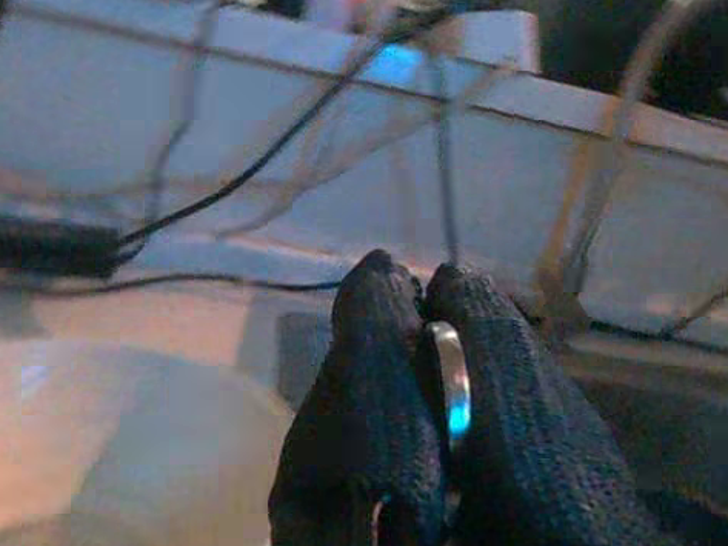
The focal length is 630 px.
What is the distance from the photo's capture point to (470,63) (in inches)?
20.23

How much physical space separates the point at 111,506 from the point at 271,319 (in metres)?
0.271

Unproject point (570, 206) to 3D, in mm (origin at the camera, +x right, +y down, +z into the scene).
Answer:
(198, -63, 594)

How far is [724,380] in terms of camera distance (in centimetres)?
60.7

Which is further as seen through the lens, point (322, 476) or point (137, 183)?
point (137, 183)

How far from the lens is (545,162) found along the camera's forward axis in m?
0.575

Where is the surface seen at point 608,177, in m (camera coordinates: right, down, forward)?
(0.213, -0.083, 0.537)

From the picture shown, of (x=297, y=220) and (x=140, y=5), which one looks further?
(x=297, y=220)

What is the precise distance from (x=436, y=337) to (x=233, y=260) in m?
0.508

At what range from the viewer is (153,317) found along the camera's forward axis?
1.570 feet

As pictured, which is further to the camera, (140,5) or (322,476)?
(140,5)

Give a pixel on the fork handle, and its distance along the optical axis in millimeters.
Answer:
(448, 369), 69 millimeters

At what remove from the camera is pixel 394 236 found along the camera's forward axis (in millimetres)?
585

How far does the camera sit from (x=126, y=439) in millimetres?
266

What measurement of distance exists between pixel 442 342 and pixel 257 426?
19.4 cm

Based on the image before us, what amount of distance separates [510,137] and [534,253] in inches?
4.51

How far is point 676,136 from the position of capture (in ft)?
1.831

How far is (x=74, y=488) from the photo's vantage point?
10.01 inches
